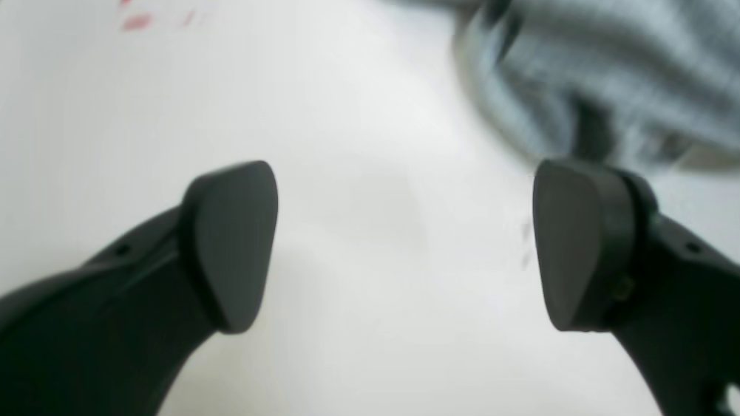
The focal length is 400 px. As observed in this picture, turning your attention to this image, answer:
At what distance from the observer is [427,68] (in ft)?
0.84

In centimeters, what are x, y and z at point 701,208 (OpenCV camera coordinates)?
(17.1, 0.0, 18.8)

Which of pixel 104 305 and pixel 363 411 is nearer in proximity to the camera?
pixel 104 305

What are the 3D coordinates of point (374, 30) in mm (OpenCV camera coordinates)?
(4, -122, 278)

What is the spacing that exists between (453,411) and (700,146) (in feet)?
0.61

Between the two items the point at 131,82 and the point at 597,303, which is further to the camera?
the point at 131,82

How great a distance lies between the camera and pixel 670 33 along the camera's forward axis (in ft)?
0.59

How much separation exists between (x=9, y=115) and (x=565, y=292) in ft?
1.30

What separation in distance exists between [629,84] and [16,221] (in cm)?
37.8

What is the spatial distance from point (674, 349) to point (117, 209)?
0.964ft

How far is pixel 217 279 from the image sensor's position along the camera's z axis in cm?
8.4

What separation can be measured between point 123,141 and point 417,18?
21.5cm

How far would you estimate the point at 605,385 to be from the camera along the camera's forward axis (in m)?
0.17

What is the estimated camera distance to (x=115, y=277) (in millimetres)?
68

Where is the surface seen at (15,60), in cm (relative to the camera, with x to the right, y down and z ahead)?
(-27.7, -11.6, 34.6)

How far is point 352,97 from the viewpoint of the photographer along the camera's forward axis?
261 millimetres

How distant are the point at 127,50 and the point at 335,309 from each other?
0.858ft

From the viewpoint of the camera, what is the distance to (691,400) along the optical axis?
6.0cm

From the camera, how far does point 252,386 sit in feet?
0.69

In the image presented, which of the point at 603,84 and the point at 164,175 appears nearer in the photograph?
the point at 603,84

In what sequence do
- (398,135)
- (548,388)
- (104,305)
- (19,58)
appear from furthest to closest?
1. (19,58)
2. (398,135)
3. (548,388)
4. (104,305)

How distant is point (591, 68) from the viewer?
19.9 cm

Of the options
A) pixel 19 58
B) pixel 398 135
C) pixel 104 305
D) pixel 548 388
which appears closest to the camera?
pixel 104 305
